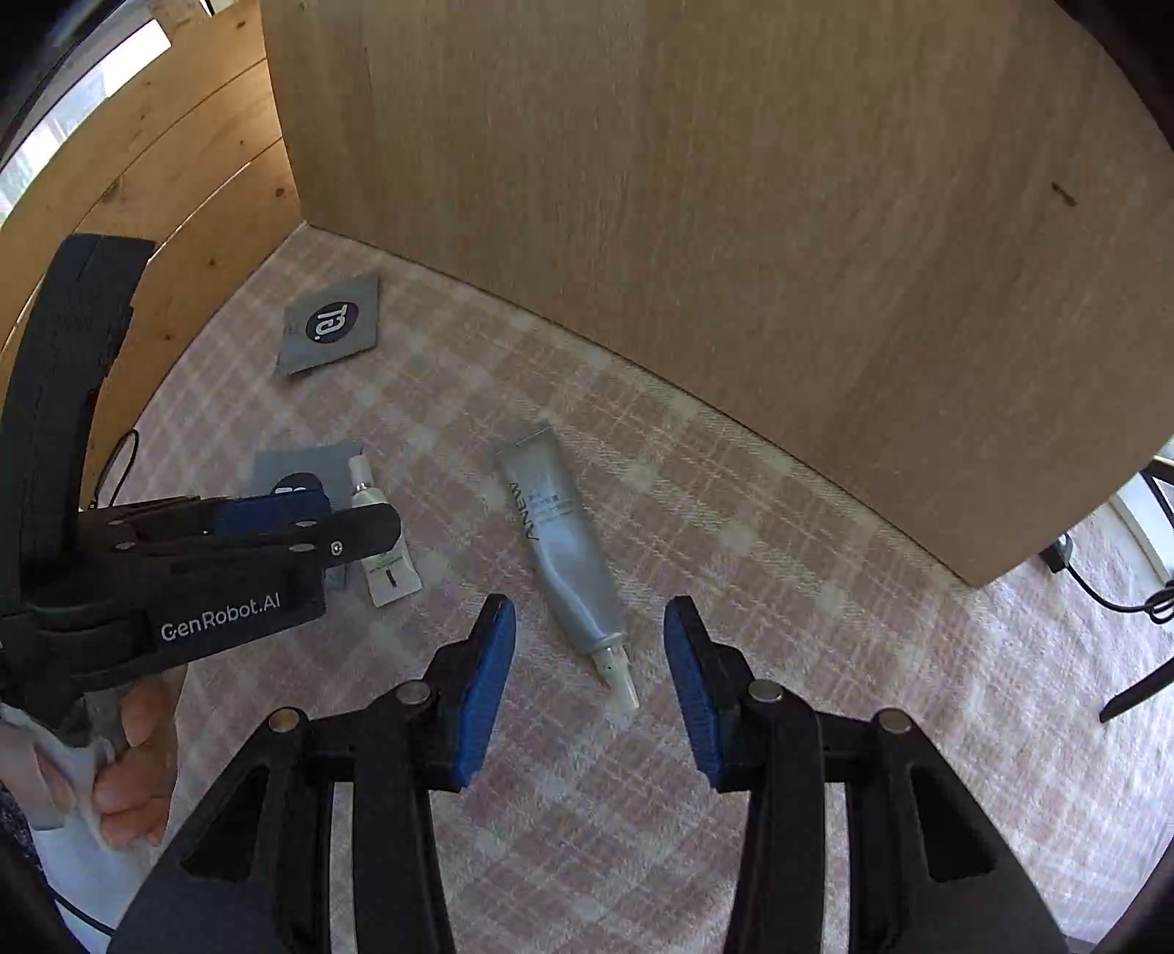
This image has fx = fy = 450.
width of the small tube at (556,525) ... 0.025 meters
